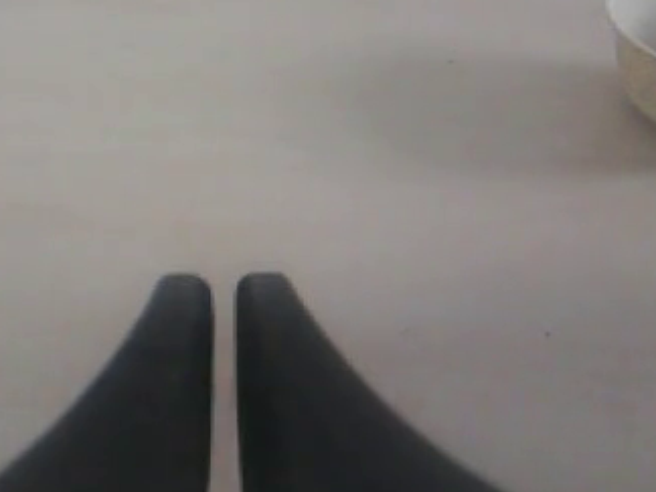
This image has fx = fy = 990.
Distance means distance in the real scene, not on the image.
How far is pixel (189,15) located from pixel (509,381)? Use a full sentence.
Pixel (509,381) lies at a distance from pixel (189,15) of about 31.2 cm.
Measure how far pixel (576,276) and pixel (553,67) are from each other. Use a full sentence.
The straight-line distance between pixel (576,276) and pixel (553,67) is 17.3 cm.
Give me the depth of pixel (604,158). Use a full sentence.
Seen from the camera, pixel (604,158) lies at a depth of 48.4 cm.
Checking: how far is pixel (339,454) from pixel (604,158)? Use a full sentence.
As the crow flies, pixel (339,454) to pixel (604,158) is 43.1 cm.
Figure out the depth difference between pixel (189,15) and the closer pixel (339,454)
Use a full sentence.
The range offset of pixel (189,15) beyond pixel (339,454) is 50.0 cm.
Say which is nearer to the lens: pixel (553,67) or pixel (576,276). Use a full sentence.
Pixel (553,67) and pixel (576,276) differ in depth, and the closer of them is pixel (576,276).
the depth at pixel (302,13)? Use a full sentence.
The camera sees pixel (302,13) at a depth of 58.7 cm.
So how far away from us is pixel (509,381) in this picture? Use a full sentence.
Pixel (509,381) appears at a camera distance of 36.9 cm.
